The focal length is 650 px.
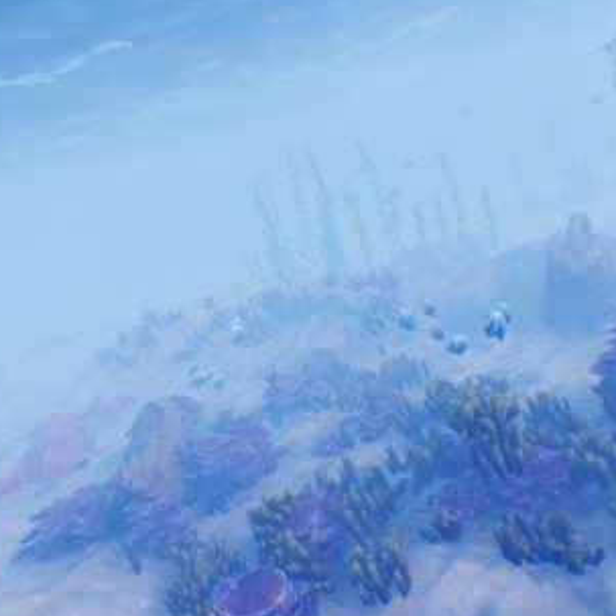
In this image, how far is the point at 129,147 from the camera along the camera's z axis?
5099 centimetres

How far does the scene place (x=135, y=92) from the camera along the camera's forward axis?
3310 cm

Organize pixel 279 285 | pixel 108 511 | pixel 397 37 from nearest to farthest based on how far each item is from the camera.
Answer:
pixel 108 511
pixel 279 285
pixel 397 37

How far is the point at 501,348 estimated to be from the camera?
734 inches

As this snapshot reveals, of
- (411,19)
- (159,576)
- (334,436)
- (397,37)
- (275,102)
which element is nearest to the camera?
(159,576)

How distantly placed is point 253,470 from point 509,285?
11.8 meters

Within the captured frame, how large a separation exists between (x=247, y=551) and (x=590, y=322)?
465 inches

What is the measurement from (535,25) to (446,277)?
116 feet

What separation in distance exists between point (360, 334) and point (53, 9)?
13956mm

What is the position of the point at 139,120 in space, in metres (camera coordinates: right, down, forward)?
(-10.79, -11.66, 41.18)

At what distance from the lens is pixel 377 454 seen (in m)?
13.5

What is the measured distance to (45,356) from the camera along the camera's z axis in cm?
4198

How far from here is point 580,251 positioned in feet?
60.8

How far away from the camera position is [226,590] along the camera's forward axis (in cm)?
905

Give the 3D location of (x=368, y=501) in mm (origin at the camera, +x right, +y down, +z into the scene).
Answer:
(964, 3187, 10550)

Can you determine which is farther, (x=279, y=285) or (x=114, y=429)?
(x=279, y=285)

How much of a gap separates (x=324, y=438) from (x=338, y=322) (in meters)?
9.63

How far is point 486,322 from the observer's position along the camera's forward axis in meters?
11.8

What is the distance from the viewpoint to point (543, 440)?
33.8 feet

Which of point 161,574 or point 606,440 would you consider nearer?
point 606,440

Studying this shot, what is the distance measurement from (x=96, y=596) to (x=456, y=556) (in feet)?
19.9

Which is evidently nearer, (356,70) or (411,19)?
(411,19)

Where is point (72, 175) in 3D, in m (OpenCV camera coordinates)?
(-21.34, -11.69, 57.83)
